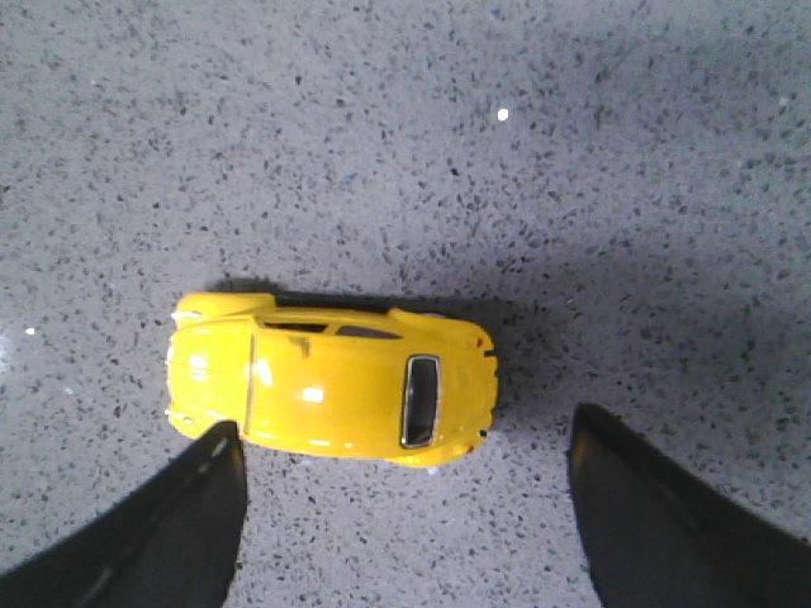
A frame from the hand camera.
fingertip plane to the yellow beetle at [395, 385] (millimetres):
54
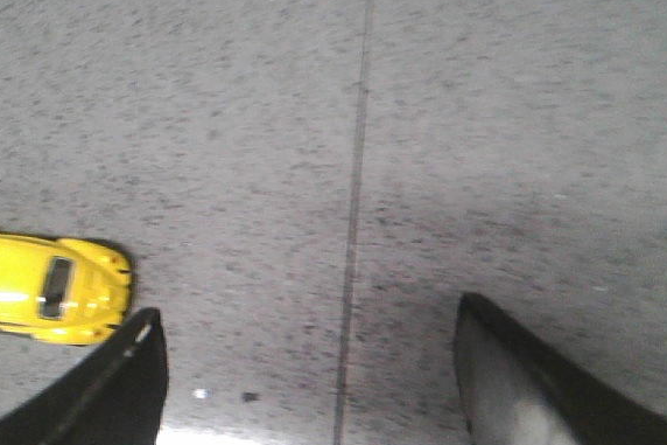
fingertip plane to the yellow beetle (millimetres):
120
